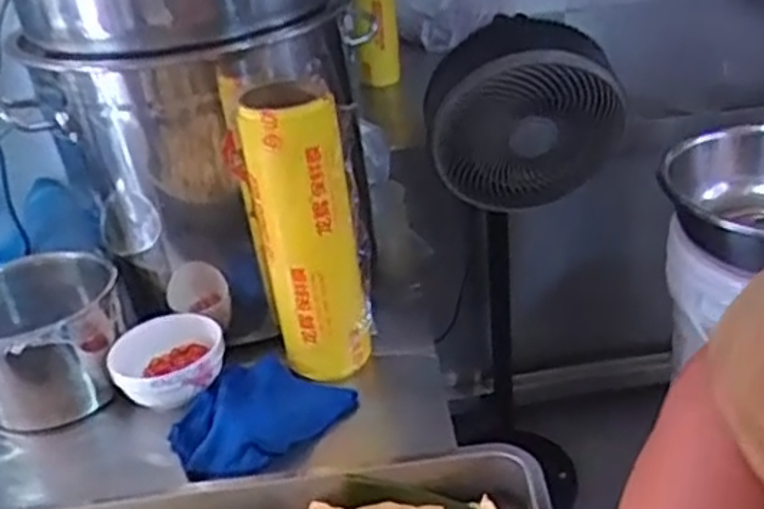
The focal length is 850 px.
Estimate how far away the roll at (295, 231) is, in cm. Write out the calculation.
Opposite edges: (278, 82), (332, 382)
True size ~ 32.3 cm
Apparent size = sqrt((332 - 278)**2 + (382 - 82)**2) = 305 px
Distance from the camera = focal length * true size / apparent size = 850 * 32.3 / 305 = 90.0 cm
